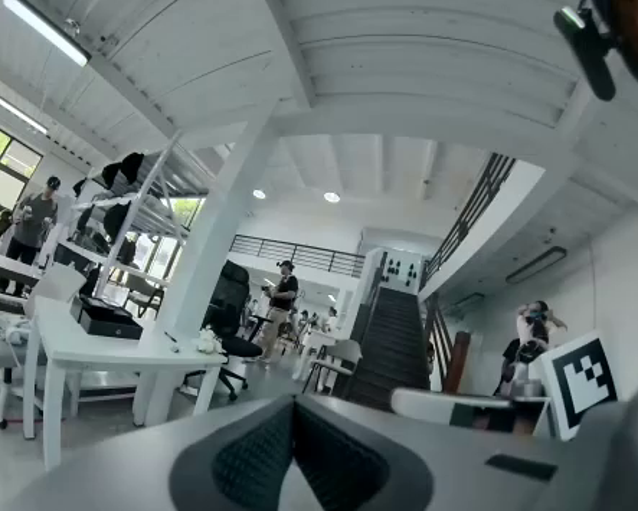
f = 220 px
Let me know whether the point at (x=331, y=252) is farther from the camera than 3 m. yes
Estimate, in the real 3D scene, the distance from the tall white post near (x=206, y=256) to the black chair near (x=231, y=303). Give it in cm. around 76.8 cm
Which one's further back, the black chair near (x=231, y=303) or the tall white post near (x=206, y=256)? the black chair
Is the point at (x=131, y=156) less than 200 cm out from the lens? yes
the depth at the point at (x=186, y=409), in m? around 1.079 m
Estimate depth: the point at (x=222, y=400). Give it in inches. around 54.9 in
